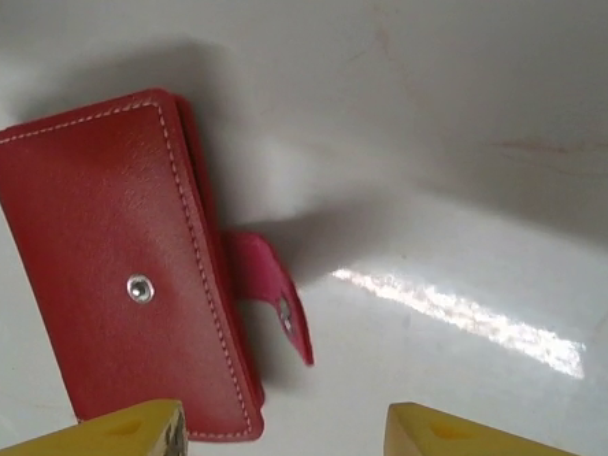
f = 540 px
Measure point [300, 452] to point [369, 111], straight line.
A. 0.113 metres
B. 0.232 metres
A
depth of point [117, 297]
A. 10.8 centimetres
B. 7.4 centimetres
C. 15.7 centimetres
C
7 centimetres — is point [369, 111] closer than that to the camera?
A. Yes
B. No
B
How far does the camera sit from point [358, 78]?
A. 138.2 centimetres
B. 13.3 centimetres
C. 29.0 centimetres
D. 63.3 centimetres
B
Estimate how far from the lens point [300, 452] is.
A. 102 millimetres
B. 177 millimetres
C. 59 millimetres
B
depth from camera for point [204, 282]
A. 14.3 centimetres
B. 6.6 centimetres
A
